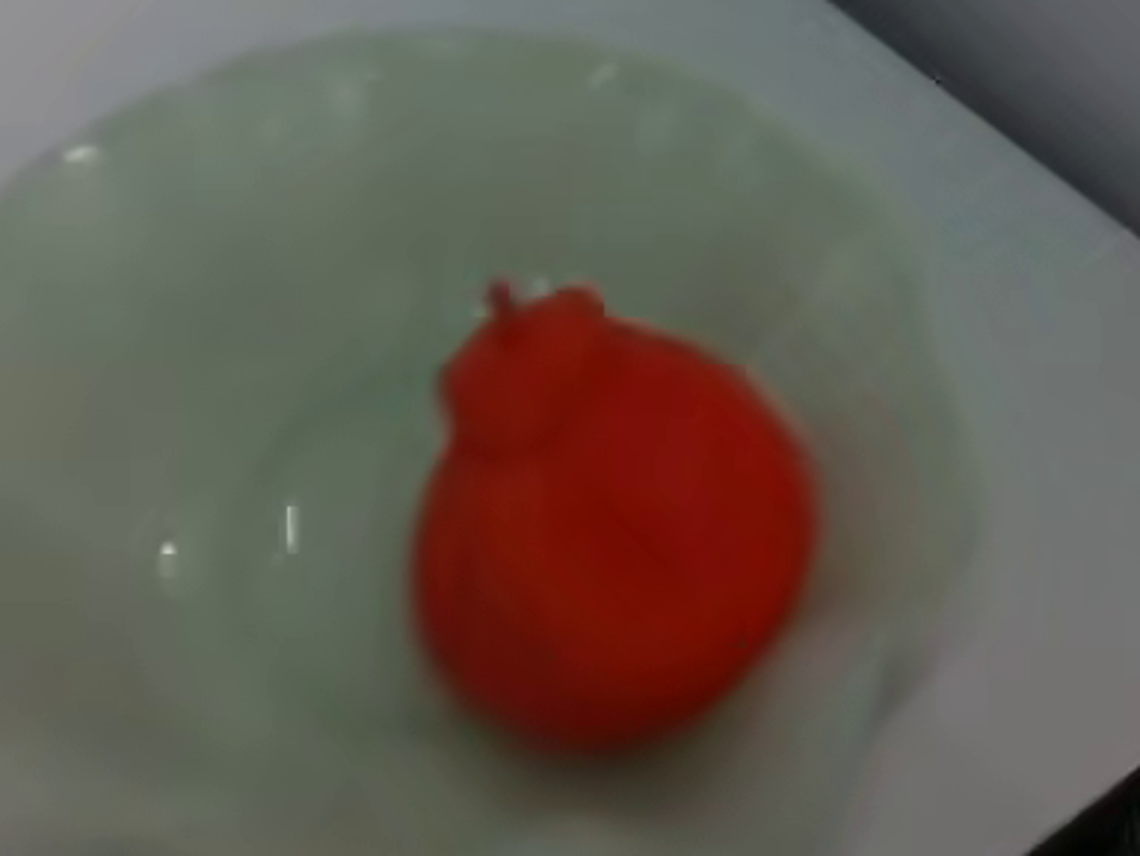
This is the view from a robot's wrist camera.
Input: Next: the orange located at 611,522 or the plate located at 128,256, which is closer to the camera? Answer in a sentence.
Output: Looking at the orange located at 611,522 and the plate located at 128,256, the camera sits closer to the orange.
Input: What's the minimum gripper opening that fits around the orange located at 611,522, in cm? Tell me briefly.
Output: For the orange located at 611,522, the width is 8.0 centimetres.
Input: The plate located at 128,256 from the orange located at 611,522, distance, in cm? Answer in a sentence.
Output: The distance from the plate located at 128,256 to the orange located at 611,522 is 14.0 centimetres.
